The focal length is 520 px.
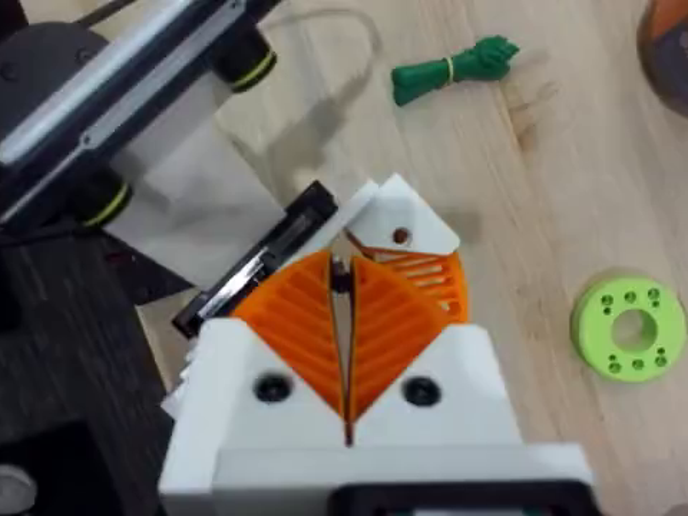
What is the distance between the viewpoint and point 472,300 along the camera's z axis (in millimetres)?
455

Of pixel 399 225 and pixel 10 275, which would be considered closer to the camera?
pixel 399 225

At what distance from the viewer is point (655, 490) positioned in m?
0.47

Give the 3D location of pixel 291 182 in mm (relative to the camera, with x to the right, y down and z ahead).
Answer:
(-45, -64, 446)

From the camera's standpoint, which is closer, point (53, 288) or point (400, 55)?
point (400, 55)

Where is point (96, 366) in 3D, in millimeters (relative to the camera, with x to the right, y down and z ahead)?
(-612, 268, 1286)

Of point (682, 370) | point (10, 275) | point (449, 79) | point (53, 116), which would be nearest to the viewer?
point (53, 116)

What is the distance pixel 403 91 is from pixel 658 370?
0.31 m

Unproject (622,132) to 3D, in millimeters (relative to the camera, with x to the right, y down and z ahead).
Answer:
(233, -105, 441)

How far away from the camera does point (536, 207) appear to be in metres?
0.45

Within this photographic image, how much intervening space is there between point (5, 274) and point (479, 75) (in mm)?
1266

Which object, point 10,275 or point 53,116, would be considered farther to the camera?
point 10,275

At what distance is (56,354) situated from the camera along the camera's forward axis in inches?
50.42

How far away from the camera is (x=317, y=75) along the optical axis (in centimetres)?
43.8

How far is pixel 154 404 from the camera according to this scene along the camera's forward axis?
130.1cm

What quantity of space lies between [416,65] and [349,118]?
0.225 feet

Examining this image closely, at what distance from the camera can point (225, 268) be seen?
26.1 cm

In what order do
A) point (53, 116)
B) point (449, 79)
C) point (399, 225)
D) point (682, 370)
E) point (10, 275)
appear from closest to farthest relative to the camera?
1. point (53, 116)
2. point (399, 225)
3. point (449, 79)
4. point (682, 370)
5. point (10, 275)

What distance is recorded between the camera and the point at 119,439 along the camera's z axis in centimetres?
130.5

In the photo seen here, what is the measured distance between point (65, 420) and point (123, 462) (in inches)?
7.05

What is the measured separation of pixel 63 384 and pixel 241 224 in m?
1.27

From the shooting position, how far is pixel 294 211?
258mm

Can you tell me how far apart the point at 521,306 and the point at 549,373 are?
0.07 metres
